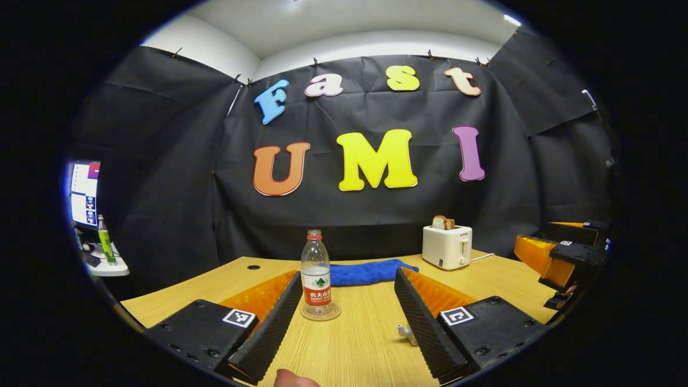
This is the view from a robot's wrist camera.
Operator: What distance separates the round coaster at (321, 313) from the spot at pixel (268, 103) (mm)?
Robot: 1224
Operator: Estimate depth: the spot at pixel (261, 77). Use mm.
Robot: 1132
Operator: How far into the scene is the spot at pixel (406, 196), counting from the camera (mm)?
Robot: 756
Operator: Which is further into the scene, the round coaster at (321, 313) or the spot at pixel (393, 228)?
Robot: spot at pixel (393, 228)
